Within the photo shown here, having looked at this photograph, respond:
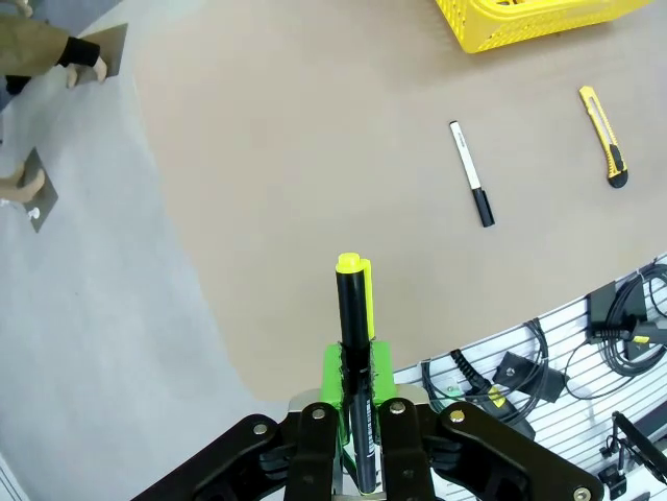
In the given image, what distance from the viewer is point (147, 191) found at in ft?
4.803

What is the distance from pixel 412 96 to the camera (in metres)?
0.439

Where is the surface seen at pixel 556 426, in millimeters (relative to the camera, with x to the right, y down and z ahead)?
(449, 345, 604)

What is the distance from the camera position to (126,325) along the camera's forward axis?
155.5 centimetres

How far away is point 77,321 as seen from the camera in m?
1.603

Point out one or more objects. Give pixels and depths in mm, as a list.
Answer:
- rack (584, 356): 579 mm
- slim black pen (353, 297): 133 mm

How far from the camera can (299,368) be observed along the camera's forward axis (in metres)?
0.506

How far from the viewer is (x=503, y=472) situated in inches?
3.17

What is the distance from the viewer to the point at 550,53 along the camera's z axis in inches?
15.76

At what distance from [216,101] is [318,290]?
0.968 feet

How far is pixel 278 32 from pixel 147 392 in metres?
1.700

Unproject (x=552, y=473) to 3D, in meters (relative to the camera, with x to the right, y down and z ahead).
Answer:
(0.055, 0.054, 0.070)

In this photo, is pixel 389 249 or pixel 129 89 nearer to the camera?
pixel 389 249

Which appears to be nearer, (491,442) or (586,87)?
(491,442)

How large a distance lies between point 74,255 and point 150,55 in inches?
58.60

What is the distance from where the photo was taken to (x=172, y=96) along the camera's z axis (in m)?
0.488

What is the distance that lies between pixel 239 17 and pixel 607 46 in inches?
21.28

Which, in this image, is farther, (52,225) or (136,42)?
(52,225)
